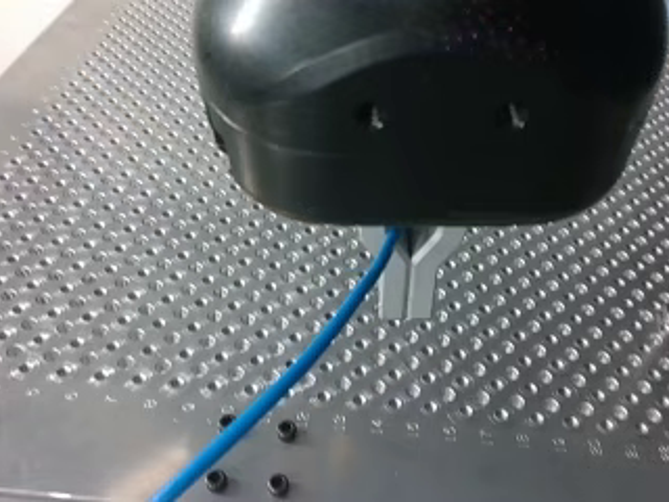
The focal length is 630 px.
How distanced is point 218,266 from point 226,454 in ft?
0.451

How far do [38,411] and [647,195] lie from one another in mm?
473

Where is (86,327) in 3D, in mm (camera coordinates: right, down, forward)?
(-142, 44, 371)

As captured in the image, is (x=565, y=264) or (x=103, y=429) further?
(x=565, y=264)

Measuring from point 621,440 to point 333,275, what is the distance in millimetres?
200

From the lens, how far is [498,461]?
1.072ft

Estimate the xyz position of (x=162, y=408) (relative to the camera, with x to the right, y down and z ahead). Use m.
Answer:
(-0.090, 0.083, 0.335)

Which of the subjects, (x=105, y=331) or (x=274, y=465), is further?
(x=105, y=331)

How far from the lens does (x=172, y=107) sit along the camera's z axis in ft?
1.835

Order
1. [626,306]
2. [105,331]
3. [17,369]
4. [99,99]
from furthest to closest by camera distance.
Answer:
[99,99]
[626,306]
[105,331]
[17,369]

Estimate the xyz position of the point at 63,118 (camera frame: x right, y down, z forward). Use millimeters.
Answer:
(-219, -107, 530)

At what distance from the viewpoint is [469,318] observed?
40.4 cm

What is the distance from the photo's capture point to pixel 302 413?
1.115 ft

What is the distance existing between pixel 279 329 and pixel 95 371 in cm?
10.3

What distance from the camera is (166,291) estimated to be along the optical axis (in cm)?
39.7

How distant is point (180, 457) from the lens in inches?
12.42

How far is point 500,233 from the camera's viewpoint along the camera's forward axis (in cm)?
47.1

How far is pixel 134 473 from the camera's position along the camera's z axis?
30.7 centimetres

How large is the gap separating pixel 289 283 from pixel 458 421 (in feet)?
0.458

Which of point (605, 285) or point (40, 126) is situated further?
point (40, 126)

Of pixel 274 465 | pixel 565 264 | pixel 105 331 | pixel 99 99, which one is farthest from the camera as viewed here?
pixel 99 99

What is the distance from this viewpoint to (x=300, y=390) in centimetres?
35.0

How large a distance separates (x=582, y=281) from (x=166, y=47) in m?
0.454
